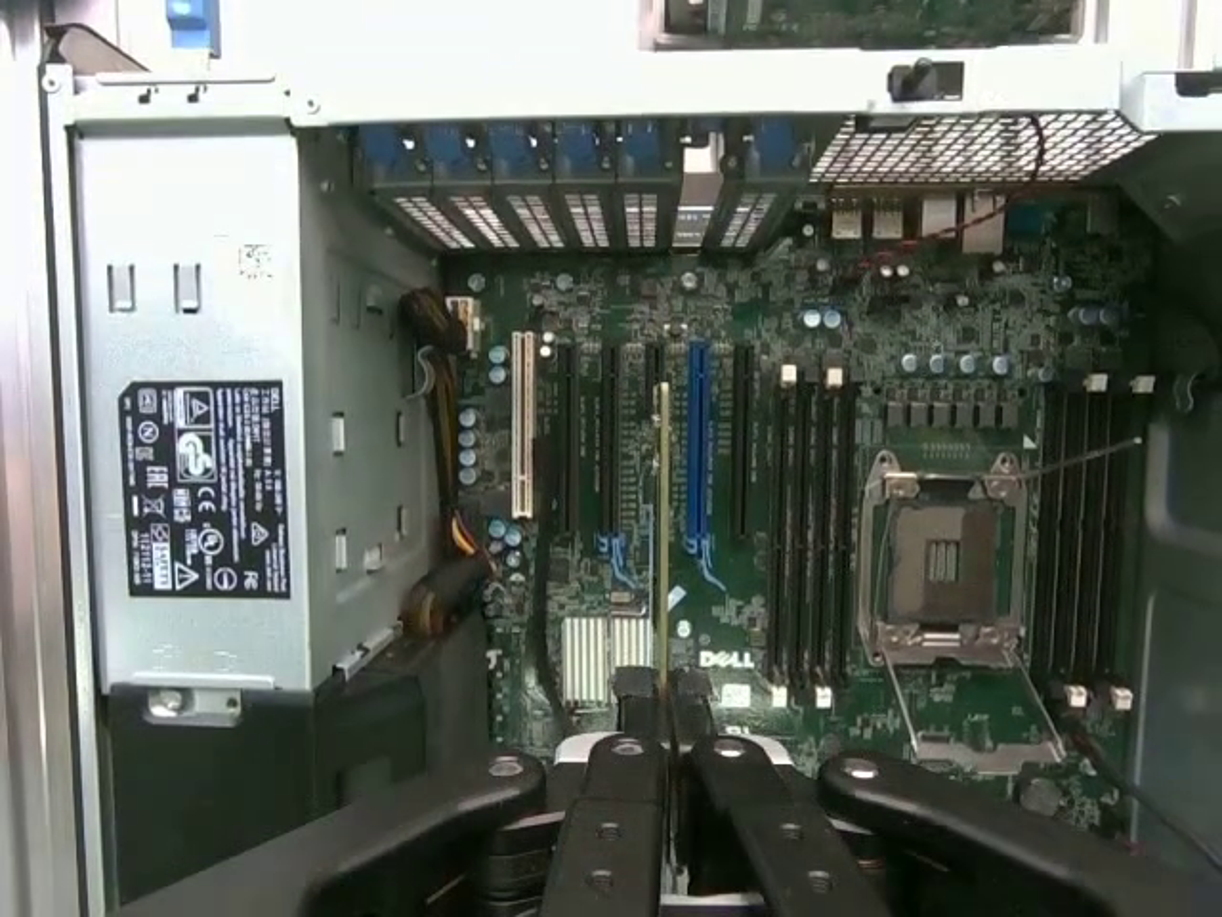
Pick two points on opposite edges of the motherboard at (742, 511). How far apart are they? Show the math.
Real size ≈ 31.2 cm
Edge pixels: (464, 511), (1133, 511)
Apparent size = 1133 - 464 = 669 px
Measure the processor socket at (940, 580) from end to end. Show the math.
Real size ≈ 8.5 cm
Edge pixels: (938, 658), (944, 474)
Apparent size = sqrt((944 - 938)^2 + (658 - 474)^2) = 184 px
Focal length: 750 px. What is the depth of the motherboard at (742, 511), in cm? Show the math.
Depth = focal length * real size / apparent size = 750 * 31.2 / 669 = 35.0 cm
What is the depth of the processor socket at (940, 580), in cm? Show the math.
Depth = focal length * real size / apparent size = 750 * 8.5 / 184 = 34.6 cm
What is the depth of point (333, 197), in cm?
23.7
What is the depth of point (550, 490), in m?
0.35
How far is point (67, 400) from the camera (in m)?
0.22
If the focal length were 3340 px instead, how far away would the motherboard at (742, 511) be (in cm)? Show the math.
Depth = focal length * real size / apparent size = 3340 * 31.2 / 669 = 155.8 cm
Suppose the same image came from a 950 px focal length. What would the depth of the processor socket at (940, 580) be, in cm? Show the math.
Depth = focal length * real size / apparent size = 950 * 8.5 / 184 = 43.9 cm
